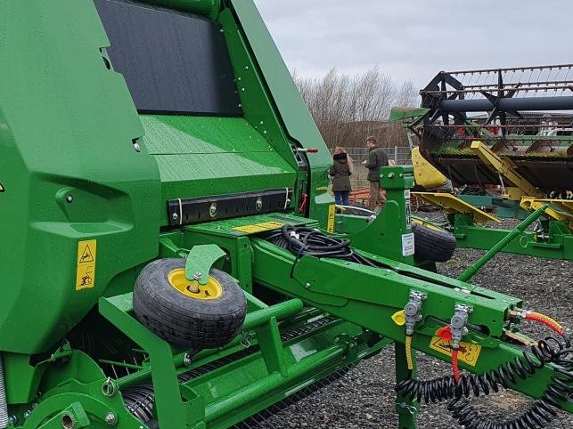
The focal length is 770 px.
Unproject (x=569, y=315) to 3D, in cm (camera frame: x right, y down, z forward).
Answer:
(243, 87, 707)

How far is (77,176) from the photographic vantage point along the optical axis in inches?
90.7

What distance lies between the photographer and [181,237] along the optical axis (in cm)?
283

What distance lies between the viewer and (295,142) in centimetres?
369

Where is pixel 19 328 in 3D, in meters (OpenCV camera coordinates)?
(-0.82, 0.35, 2.31)

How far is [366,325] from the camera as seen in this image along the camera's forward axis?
2.62 meters

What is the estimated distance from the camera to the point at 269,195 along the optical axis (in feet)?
11.2

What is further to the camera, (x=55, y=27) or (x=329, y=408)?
(x=329, y=408)

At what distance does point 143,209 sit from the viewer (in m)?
2.52

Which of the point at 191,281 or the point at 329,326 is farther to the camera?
the point at 329,326

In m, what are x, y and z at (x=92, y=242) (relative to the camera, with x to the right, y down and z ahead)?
(-0.60, 0.09, 2.31)

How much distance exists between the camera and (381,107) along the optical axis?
3694 centimetres

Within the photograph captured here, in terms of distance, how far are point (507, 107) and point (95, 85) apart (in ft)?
28.7

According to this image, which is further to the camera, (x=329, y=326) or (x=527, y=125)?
(x=527, y=125)

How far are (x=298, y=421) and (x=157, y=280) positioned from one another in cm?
226

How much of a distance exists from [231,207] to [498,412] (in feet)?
7.14

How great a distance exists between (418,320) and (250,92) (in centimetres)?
171

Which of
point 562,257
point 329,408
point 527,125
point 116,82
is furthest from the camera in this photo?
point 527,125

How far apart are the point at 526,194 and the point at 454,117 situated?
4.72 feet

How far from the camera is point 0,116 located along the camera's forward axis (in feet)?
7.35

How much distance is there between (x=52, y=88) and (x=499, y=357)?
1.59 m

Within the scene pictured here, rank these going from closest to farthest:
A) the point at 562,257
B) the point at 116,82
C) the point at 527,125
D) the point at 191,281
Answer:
the point at 191,281 → the point at 116,82 → the point at 562,257 → the point at 527,125

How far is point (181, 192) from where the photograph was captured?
284 centimetres
